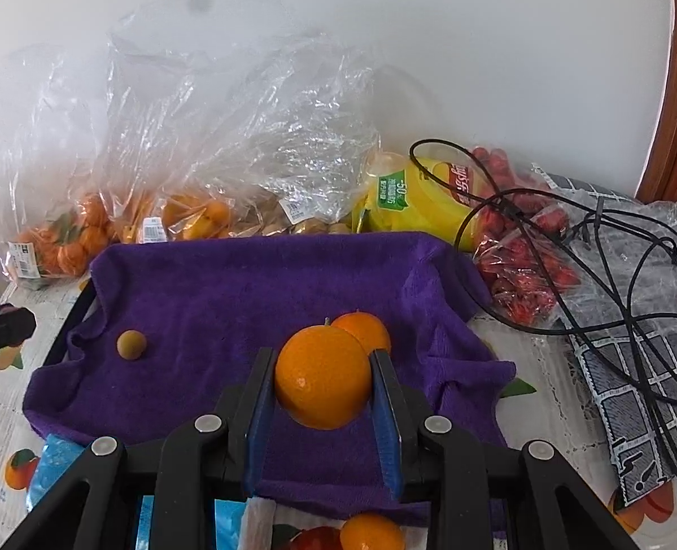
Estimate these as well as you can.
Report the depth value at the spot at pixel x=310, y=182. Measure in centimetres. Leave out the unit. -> 30.6
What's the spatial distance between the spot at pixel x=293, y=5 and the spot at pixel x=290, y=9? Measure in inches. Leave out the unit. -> 0.4
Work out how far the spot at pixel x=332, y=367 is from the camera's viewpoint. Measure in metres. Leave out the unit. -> 0.097
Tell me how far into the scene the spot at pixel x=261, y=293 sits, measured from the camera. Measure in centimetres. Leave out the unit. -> 30.0
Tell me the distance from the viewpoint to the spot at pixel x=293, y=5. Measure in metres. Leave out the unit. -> 0.258
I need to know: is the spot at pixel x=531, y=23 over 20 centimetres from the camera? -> yes
